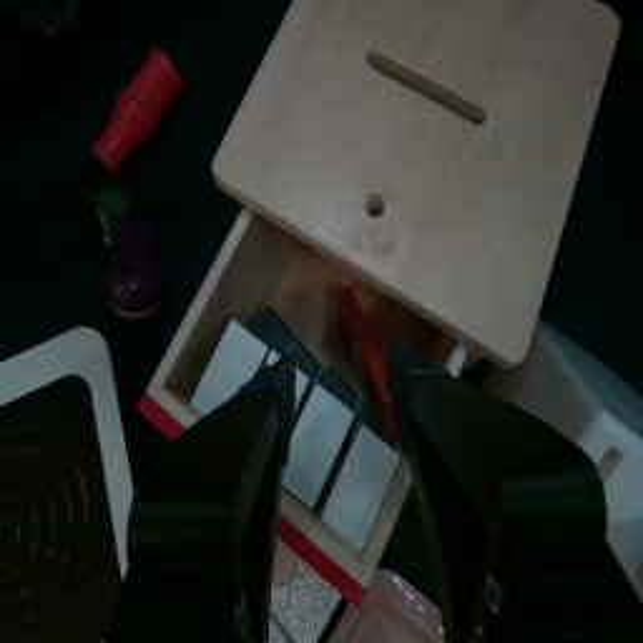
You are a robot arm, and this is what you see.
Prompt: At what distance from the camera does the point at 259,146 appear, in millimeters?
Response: 178 mm

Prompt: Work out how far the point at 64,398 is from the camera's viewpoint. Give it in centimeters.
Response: 24.1 cm

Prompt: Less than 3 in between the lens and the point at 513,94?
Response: No

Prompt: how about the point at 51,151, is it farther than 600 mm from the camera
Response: No

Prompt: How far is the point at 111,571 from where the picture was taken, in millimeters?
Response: 221 mm

